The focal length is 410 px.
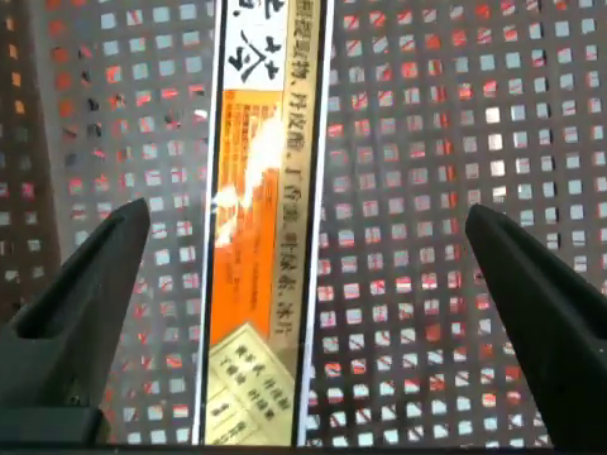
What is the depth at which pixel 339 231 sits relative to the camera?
0.569 feet

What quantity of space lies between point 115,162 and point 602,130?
20.4cm

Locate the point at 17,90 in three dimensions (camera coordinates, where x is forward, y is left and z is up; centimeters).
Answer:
(15.6, 11.3, 5.4)

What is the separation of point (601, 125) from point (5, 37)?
0.801 feet

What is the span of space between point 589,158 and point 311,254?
135 millimetres

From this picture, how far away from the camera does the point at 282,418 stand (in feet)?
0.424

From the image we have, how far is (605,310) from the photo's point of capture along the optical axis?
0.083 meters

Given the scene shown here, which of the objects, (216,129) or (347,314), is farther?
(347,314)

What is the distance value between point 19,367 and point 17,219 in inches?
4.37

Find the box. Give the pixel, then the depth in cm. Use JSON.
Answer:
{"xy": [258, 228], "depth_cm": 12.3}

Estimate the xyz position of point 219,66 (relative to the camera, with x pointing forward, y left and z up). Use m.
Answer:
(0.120, 0.025, 0.047)

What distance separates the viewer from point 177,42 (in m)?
0.167

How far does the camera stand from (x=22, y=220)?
153mm

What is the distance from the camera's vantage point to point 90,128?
16.7cm

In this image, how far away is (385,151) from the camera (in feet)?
0.569

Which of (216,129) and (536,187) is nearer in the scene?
(216,129)

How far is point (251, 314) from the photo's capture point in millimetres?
125
